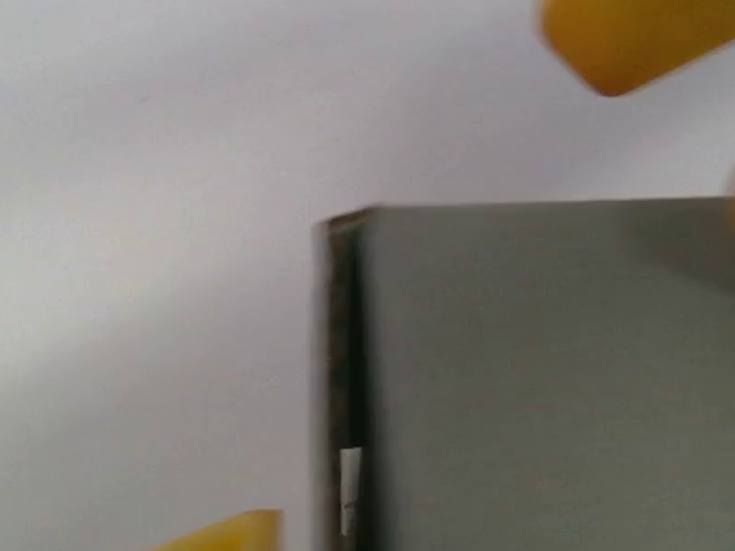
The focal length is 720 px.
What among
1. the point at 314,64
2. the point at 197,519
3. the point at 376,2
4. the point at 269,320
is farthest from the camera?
the point at 376,2

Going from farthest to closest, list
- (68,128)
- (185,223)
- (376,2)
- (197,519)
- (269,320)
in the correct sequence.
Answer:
(376,2) > (68,128) > (185,223) > (269,320) > (197,519)

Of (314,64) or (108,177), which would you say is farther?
(314,64)

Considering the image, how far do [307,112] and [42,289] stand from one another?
0.384 feet

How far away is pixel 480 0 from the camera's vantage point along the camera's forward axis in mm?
338

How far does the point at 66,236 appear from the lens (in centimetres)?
20.7

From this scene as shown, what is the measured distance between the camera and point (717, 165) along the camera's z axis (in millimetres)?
249

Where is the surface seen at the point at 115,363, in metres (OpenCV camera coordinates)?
(-0.063, 0.022, 0.174)

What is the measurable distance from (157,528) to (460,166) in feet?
0.495

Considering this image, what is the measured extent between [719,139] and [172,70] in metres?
0.205

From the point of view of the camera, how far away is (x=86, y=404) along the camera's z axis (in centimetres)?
16.5

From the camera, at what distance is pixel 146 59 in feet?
0.936

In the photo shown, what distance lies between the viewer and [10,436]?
15.7 centimetres

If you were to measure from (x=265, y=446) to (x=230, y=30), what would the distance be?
0.210m

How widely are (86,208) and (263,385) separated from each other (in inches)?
3.52

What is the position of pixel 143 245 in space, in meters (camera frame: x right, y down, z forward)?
(-0.066, -0.009, 0.205)

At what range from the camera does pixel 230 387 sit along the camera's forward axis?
171 mm

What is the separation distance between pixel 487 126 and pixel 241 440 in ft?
0.499

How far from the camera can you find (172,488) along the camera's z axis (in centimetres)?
15.1

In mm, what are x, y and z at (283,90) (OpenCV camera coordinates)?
(-32, -71, 272)

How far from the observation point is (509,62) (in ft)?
0.967

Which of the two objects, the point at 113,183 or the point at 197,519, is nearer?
the point at 197,519

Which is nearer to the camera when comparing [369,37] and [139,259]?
[139,259]
